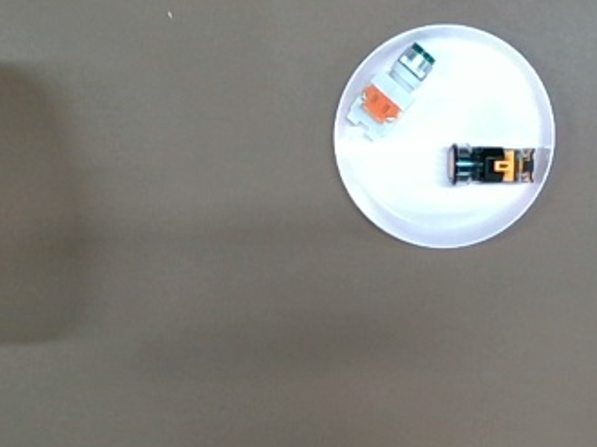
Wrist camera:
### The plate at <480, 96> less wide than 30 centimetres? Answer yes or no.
Yes

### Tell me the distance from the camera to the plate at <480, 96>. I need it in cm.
59.4 centimetres

